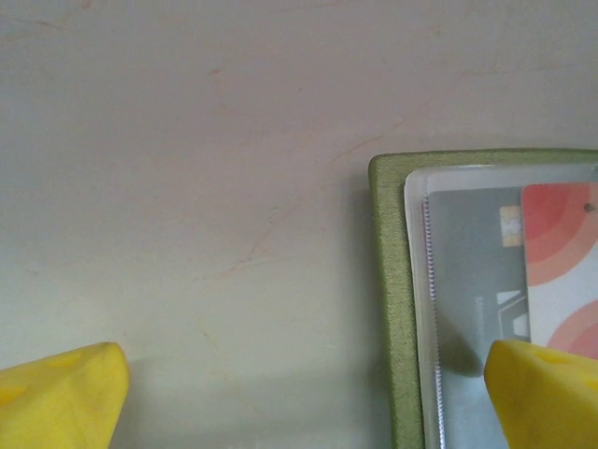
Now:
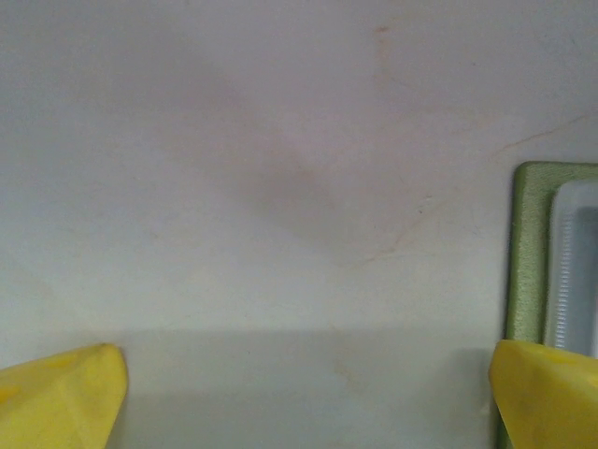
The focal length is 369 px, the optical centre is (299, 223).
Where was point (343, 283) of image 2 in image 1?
[209, 293]
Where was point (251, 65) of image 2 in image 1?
[106, 116]
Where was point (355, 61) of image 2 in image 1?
[195, 101]
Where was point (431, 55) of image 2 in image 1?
[261, 88]
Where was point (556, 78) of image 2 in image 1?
[373, 92]
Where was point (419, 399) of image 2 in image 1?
[293, 388]
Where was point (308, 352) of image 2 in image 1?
[187, 358]
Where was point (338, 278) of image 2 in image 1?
[205, 289]
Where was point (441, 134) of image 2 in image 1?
[279, 152]
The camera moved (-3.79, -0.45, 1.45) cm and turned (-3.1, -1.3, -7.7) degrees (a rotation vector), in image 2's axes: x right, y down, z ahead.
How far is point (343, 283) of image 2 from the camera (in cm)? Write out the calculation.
In image 1: (209, 293)
Lens distortion: small
Without the rotation = (209, 293) rotated by (3.1, 1.3, 7.7) degrees = (211, 260)
Shift in x = 211 - 343 = -132 px
Pixels from centre = 211 - 299 = -88 px
Depth = (focal length * move right - pixels from centre * move ahead) / shift = (369 * (-3.79) - (-88) * 1.45) / (-132) = (-1398.51 - (-127.6)) / (-132) = -1270.91 / (-132) = 9.6 cm
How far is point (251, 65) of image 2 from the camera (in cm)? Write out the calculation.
In image 1: (106, 116)
Lens distortion: small
Without the rotation = (106, 116) rotated by (3.1, 1.3, 7.7) degrees = (130, 71)
Shift in x = 130 - 251 = -121 px
Pixels from centre = 130 - 299 = -169 px
Depth = (focal length * move right - pixels from centre * move ahead) / shift = (369 * (-3.79) - (-169) * 1.45) / (-121) = (-1398.51 - (-245.05)) / (-121) = -1153.46 / (-121) = 9.5 cm
